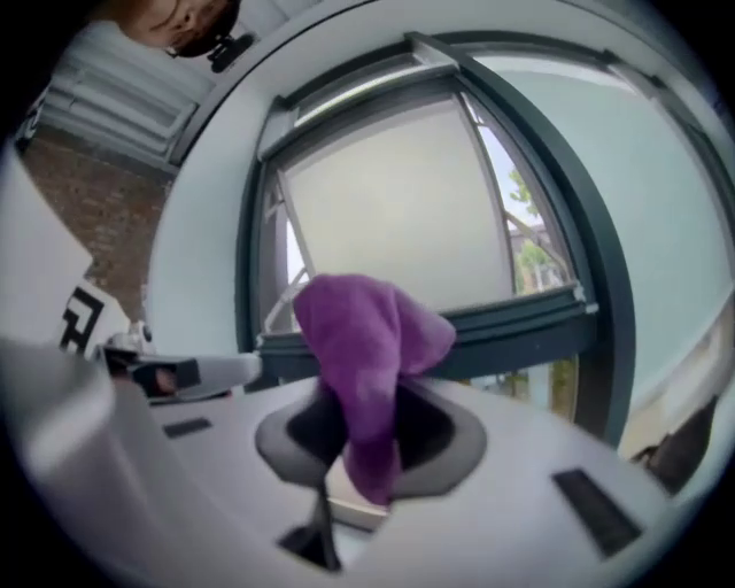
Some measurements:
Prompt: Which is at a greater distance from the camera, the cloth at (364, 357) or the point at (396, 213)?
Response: The point at (396, 213) is more distant.

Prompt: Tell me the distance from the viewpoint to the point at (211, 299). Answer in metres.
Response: The depth is 0.396 m.

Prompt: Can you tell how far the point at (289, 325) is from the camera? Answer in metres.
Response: Close to 0.589 m.

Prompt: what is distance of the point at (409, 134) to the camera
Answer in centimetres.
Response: Depth: 48.2 cm.

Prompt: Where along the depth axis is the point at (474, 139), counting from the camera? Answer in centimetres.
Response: Approximately 40.9 cm.

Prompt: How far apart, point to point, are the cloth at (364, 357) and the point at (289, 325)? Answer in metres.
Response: approx 0.600 m

